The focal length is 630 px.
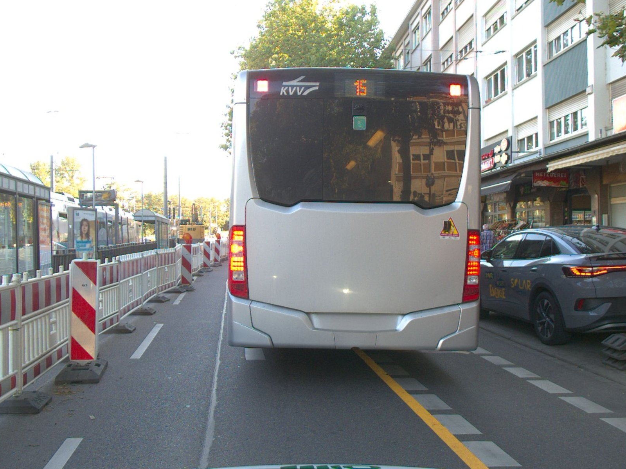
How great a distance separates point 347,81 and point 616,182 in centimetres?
1582

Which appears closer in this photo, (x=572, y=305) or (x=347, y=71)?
(x=347, y=71)

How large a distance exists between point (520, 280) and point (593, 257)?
1620 millimetres

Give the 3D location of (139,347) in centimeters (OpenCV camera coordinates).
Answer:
(-230, 142, 830)

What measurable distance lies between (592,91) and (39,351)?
59.7 ft

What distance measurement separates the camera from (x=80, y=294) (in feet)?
21.7

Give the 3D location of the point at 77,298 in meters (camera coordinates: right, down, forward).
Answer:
(-2.50, 0.65, 6.63)

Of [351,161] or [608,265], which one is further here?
[608,265]

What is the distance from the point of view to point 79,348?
6.65 meters

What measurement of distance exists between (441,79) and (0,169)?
10270 mm

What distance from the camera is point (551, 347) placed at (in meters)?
8.72

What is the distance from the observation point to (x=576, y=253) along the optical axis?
862cm

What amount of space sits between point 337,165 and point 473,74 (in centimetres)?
160

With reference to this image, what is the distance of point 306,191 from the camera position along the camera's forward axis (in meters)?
6.06

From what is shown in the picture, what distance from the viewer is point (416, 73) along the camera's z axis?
6120 millimetres

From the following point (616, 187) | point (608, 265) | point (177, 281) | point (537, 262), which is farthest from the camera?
point (616, 187)

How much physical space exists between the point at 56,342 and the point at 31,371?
793 millimetres

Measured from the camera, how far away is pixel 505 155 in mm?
22354

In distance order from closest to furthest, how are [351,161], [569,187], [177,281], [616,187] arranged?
[351,161] → [177,281] → [616,187] → [569,187]

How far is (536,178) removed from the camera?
20528mm

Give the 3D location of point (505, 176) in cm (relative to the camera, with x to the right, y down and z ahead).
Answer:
(666, -190, 2205)

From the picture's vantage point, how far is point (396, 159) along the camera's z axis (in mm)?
6107

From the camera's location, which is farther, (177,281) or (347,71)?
(177,281)
